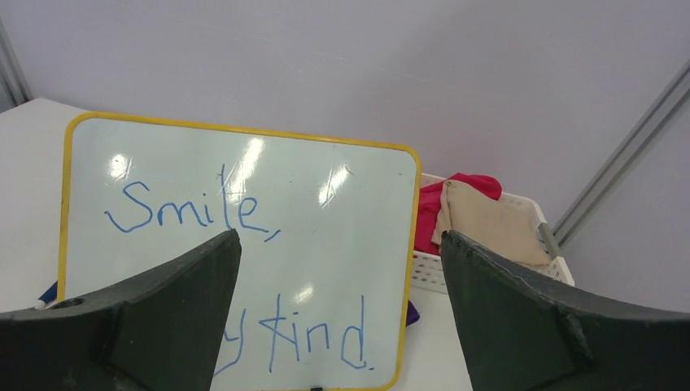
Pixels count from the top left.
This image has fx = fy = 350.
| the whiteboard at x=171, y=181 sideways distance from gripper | Left: 6.5 inches. |
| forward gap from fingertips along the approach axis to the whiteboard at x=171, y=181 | 5.6 inches. |
